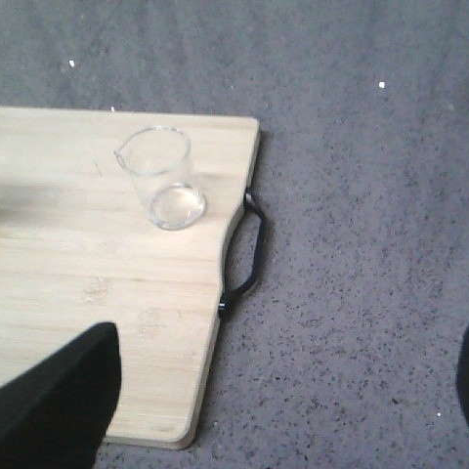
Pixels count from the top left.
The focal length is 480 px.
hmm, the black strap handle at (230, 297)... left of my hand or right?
left
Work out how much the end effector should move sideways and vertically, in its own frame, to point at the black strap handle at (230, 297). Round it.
4 centimetres left / 9 centimetres down
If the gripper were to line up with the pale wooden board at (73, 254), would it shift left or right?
left
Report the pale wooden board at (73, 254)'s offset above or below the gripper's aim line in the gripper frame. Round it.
7 centimetres down
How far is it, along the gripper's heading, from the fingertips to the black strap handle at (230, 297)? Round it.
18 centimetres
